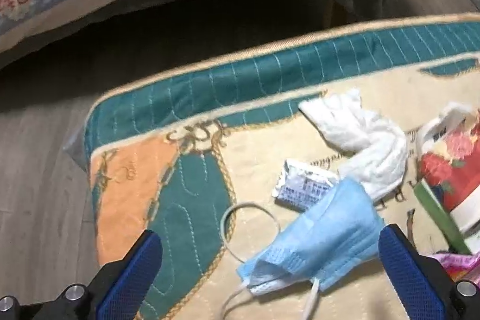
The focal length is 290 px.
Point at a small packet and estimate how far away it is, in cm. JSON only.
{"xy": [302, 188], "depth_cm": 19.1}
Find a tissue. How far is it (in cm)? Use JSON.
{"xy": [364, 135], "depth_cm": 20.4}
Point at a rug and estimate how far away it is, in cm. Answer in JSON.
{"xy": [161, 181], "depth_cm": 20.5}
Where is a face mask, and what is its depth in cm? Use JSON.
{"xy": [313, 237], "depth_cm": 14.8}
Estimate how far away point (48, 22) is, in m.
0.413
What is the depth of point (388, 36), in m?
0.265
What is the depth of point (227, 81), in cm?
23.5
